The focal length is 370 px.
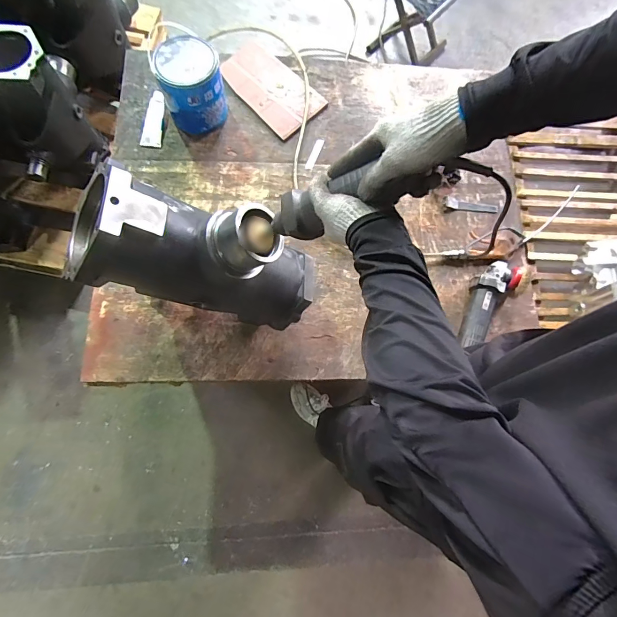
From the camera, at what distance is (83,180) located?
1.361 m

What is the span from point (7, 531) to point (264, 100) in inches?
55.44

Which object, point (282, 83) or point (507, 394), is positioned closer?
point (507, 394)

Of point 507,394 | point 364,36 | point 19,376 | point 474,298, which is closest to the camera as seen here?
point 507,394

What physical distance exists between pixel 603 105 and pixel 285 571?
1316mm

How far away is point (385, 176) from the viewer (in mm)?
381

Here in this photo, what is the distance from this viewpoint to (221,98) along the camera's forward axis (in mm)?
939

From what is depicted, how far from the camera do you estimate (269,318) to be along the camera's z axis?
0.776 m

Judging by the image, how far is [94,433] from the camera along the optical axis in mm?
1175

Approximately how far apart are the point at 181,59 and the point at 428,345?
913mm

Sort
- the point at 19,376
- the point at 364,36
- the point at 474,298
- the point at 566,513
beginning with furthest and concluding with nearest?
1. the point at 364,36
2. the point at 19,376
3. the point at 474,298
4. the point at 566,513

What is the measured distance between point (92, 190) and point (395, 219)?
0.483 metres

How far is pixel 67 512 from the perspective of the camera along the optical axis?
1.088 metres

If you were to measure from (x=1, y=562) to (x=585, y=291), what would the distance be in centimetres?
196.6

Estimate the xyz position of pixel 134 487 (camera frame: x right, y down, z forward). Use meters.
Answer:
(-0.540, 0.556, 1.149)

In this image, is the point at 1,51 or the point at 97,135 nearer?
the point at 1,51

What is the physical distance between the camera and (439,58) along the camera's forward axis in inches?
68.53

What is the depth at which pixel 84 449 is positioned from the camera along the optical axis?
115.1 cm

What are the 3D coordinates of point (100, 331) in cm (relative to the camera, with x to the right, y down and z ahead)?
(-46.6, 5.1, 82.8)

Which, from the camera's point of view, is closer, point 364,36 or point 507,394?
point 507,394

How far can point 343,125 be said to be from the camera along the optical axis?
1014mm

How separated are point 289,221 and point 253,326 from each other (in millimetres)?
407

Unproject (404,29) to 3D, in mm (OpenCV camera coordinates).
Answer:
(410, -1197, 1587)
